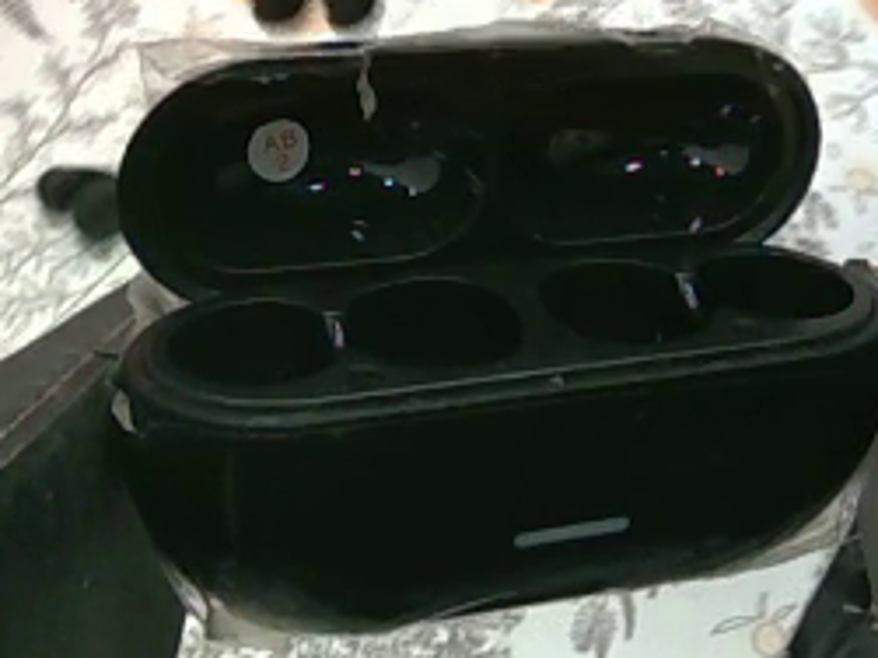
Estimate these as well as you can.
Q1. Is the black oval charging case at (x=491, y=351)'s width bigger than 10 centimetres?
A1. No

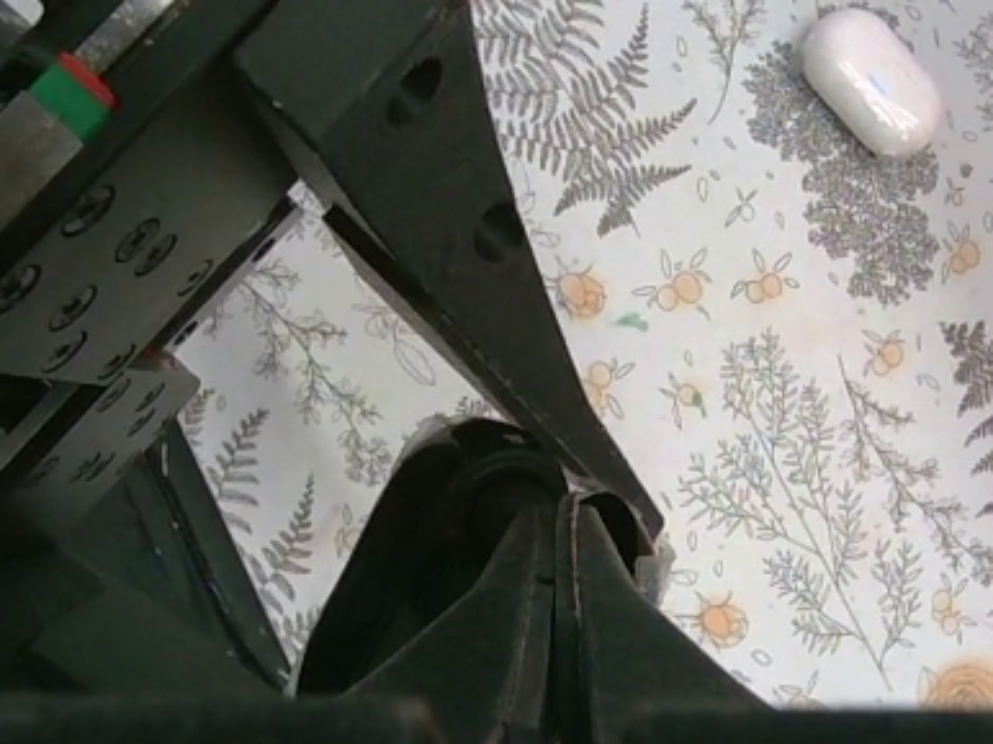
Q2. Is the white charging case at (x=860, y=65)'s width bigger than 9 centimetres?
A2. No

